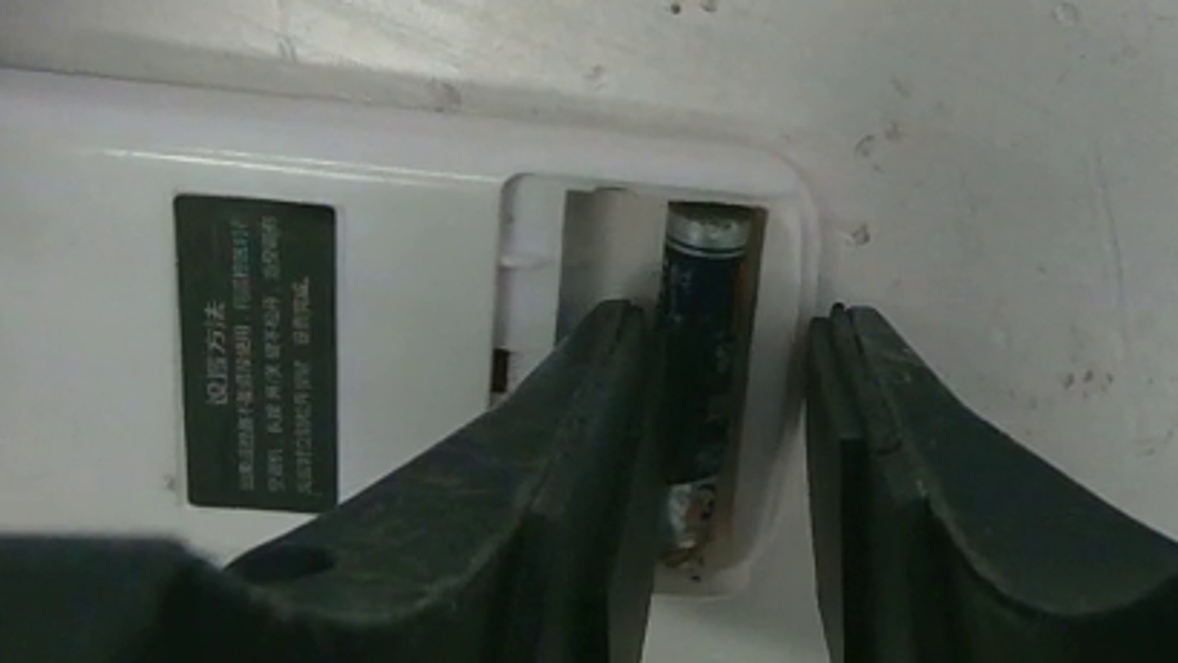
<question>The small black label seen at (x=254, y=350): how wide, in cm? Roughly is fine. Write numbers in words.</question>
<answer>two centimetres</answer>
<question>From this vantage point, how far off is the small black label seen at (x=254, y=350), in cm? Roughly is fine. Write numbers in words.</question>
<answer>fourteen centimetres</answer>
